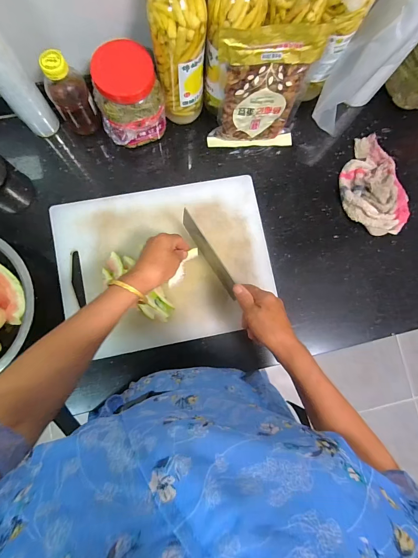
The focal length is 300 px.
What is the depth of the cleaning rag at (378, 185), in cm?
59.7
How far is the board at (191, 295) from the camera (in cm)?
55.6
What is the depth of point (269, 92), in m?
0.504
